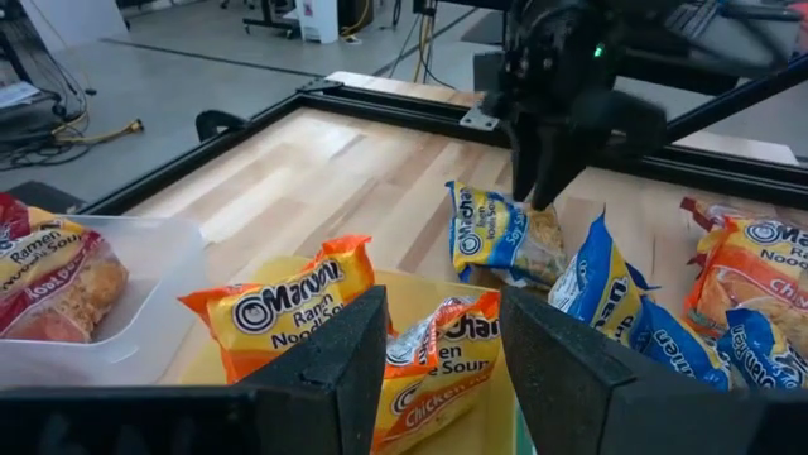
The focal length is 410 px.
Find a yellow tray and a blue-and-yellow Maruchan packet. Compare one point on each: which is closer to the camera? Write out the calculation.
Yellow tray: at (481, 434), depth: about 26.6 cm
Blue-and-yellow Maruchan packet: at (503, 234), depth: about 37.1 cm
Comparison: 26.6 < 37.1
Answer: yellow tray
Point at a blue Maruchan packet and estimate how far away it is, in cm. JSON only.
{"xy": [755, 346], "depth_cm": 20.9}
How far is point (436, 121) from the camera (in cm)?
60.1
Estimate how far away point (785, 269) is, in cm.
30.6
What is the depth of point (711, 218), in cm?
37.6
